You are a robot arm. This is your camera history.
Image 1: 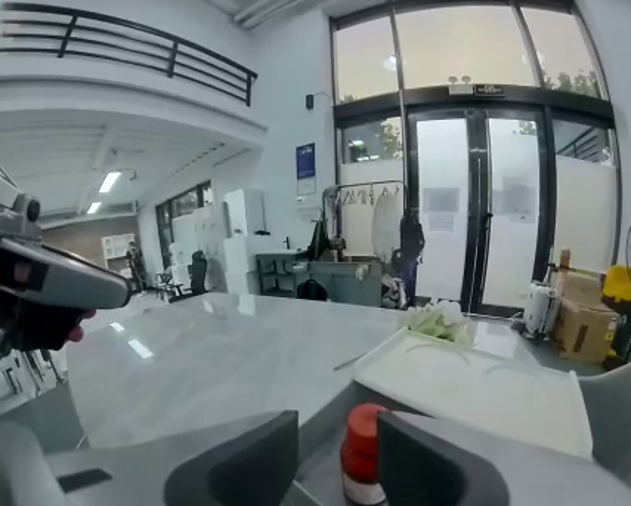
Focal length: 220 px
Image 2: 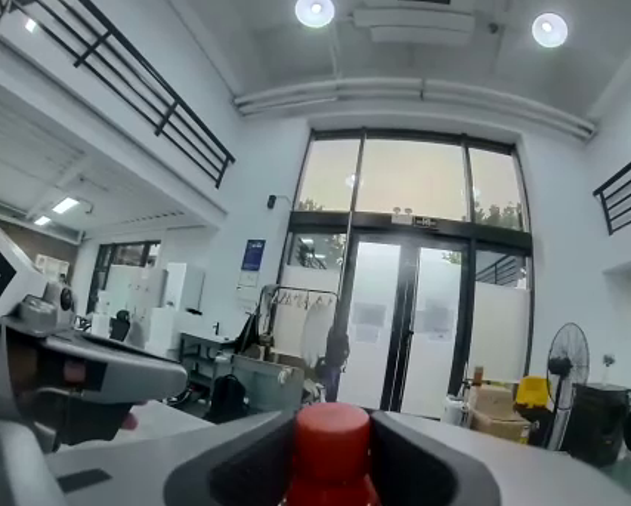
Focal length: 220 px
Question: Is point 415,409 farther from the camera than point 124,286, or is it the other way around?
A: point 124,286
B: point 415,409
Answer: A

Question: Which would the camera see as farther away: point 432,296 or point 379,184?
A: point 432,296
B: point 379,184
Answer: B

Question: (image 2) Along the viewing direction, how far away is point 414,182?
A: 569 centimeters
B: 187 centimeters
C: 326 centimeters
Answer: C

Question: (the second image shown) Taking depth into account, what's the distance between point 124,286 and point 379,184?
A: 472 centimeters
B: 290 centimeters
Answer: A

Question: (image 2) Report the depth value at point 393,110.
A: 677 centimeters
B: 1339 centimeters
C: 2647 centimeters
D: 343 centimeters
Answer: D

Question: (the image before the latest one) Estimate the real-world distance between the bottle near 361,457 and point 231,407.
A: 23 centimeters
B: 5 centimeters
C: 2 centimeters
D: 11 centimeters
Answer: A

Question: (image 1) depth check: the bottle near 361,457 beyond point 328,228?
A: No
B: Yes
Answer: A

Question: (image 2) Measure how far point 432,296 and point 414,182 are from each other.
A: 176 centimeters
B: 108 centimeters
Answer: A

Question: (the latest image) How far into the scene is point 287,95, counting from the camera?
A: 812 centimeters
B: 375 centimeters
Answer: B

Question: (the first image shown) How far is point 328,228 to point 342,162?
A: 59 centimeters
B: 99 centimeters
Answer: B

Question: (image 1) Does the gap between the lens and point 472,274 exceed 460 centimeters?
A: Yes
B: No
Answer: B

